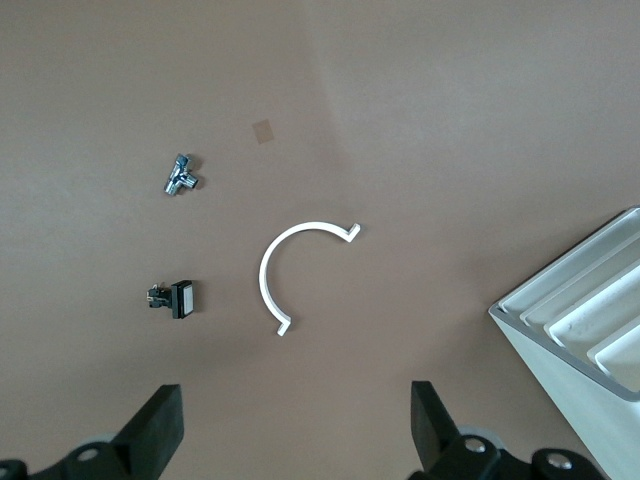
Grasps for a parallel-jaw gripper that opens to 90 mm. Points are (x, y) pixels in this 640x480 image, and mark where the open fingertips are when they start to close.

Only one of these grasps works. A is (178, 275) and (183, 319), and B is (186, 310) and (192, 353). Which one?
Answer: A

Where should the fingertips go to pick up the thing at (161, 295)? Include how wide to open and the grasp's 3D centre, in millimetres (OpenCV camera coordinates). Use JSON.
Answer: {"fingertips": [[170, 275], [173, 320]], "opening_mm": 68, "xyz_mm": [-223, 79, 569]}

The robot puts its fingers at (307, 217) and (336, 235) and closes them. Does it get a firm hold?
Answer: No

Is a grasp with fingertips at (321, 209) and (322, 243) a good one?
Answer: Yes

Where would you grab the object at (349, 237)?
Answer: [[336, 215], [338, 245]]

